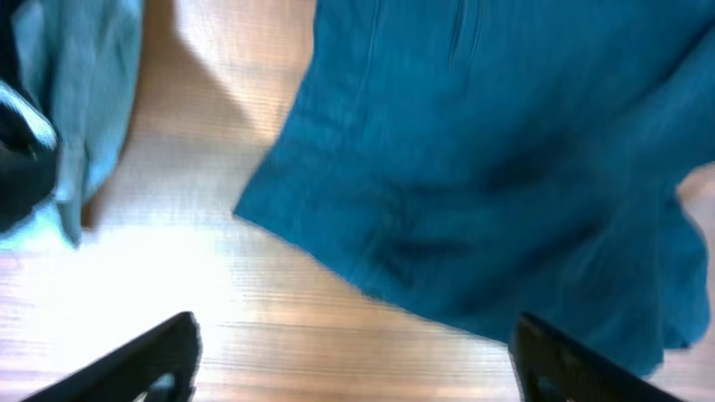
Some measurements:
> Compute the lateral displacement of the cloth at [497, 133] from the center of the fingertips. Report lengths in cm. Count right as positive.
+11.0
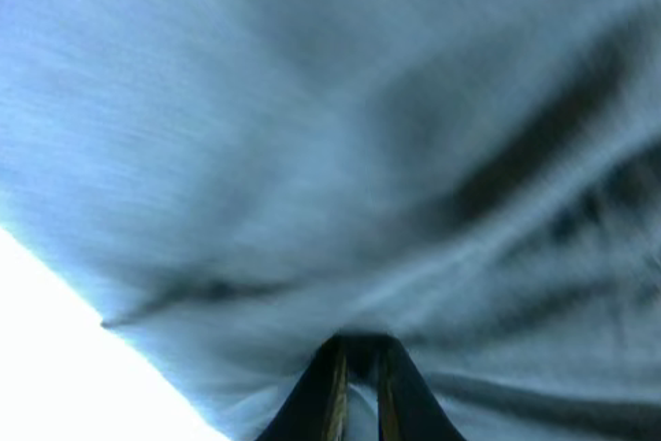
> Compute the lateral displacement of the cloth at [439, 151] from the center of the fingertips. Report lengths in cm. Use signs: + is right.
+1.8
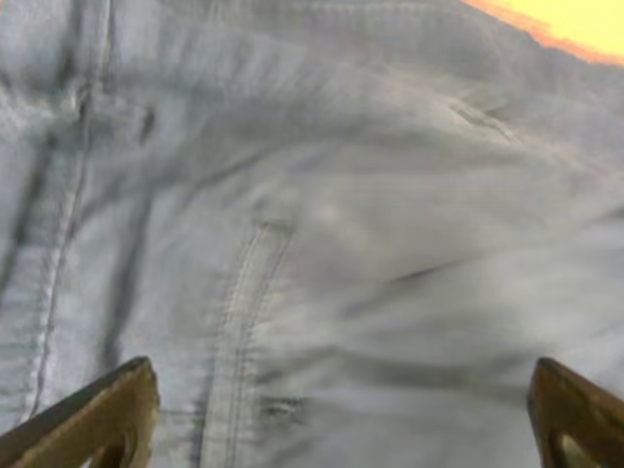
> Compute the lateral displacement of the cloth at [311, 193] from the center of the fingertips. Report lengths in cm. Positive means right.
-1.5
